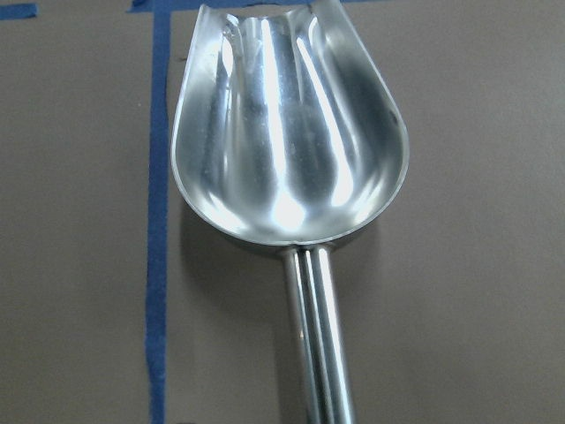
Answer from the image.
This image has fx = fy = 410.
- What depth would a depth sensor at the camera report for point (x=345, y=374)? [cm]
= 17.8
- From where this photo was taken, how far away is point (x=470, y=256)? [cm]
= 20.3
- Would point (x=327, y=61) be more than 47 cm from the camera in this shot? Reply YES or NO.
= NO
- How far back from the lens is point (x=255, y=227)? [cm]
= 18.8
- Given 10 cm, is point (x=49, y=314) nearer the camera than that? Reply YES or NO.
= NO
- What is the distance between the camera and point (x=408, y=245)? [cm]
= 20.4
